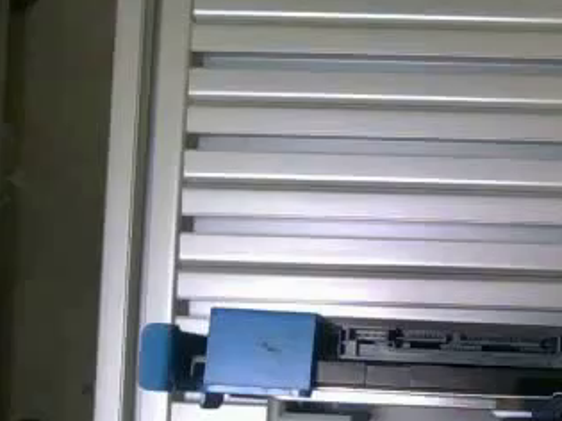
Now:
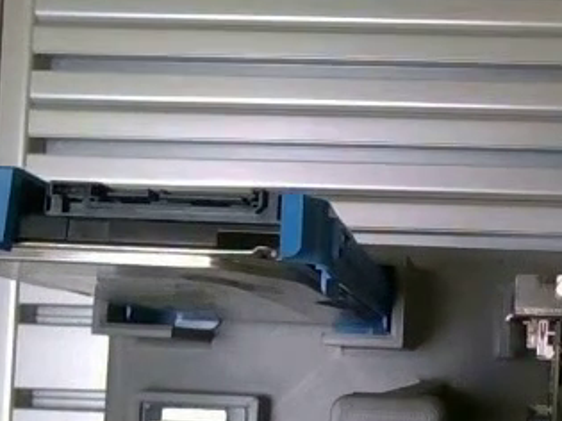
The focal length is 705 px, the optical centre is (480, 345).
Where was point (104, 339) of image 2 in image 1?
[259, 419]
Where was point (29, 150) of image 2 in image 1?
[181, 229]
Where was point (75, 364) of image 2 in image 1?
out of view
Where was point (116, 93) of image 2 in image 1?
[268, 172]
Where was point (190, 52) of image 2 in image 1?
[341, 132]
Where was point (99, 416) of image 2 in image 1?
out of view
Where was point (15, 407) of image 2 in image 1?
out of view
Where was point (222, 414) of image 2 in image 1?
out of view
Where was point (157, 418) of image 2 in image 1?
out of view
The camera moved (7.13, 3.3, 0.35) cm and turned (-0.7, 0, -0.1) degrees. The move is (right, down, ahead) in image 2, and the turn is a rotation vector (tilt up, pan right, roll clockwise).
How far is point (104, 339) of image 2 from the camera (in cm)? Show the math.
Same point in image 1: (259, 419)
Lens distortion: small
Without the rotation = (259, 419) rotated by (0.7, 0, 0.1) degrees = (259, 410)
Disparity in x = 259 - 104 = 155 px
Pixels from centre = 259 - 480 = -221 px
Depth = (focal length × move right - pixels from centre × move ahead) / disparity = (705 × 7.13 - (-221) × 0.35) / 155 = (5026.65 - (-77.35)) / 155 = 5104 / 155 = 32.9 cm
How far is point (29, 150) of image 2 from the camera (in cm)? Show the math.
Same point in image 1: (181, 229)
Lens distortion: too large to triangulate
Depth ≈ 33.1 cm
